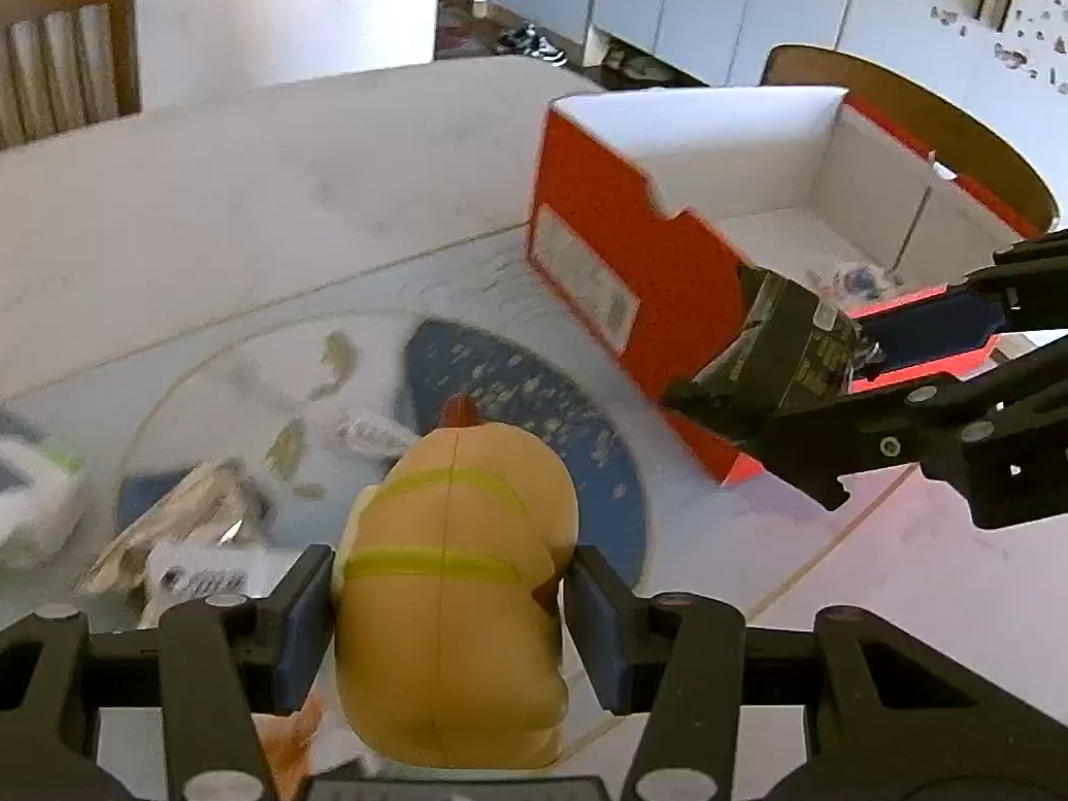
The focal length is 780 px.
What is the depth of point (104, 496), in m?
0.33
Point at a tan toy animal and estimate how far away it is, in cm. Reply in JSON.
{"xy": [460, 600], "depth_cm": 12.1}
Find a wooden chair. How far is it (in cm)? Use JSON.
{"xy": [1, 59], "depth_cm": 95.1}
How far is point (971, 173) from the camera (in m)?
0.78
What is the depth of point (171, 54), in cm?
115.7
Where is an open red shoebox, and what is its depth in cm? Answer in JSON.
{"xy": [625, 229], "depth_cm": 38.7}
